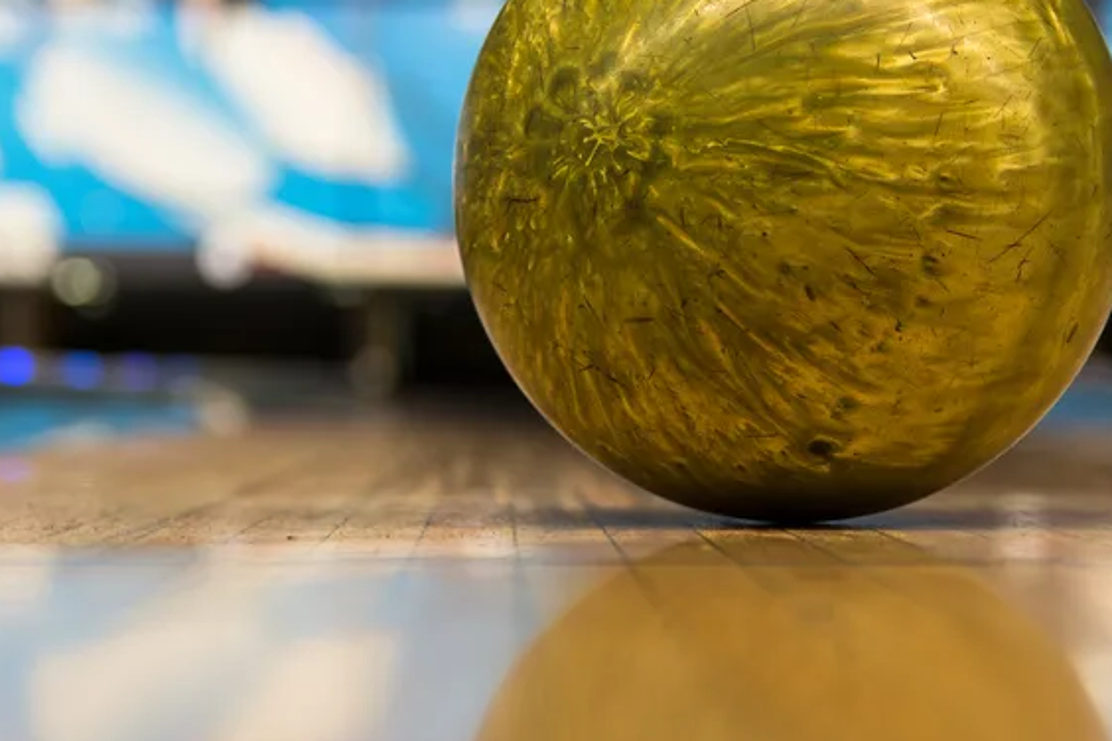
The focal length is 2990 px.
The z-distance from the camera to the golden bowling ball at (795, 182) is 925 mm.
